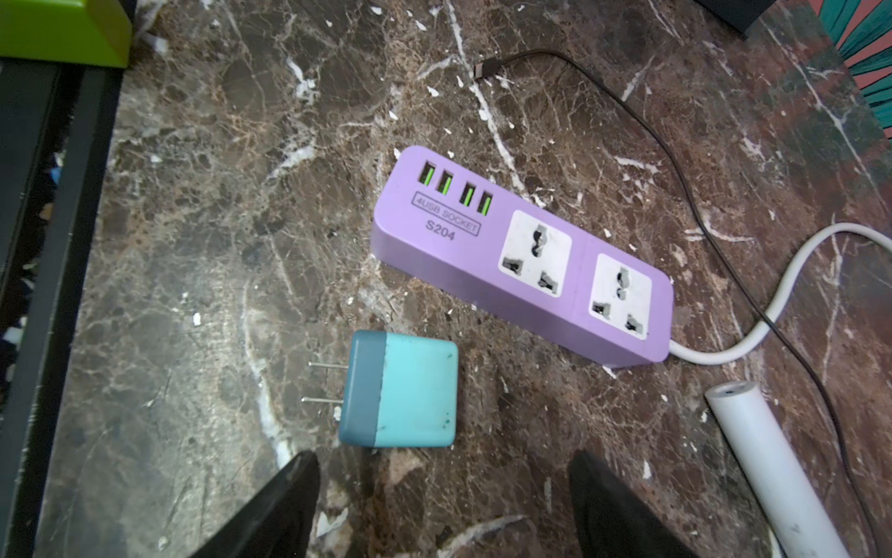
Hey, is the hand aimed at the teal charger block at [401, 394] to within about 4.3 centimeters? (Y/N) Y
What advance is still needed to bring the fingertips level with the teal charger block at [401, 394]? about 3.1 centimeters
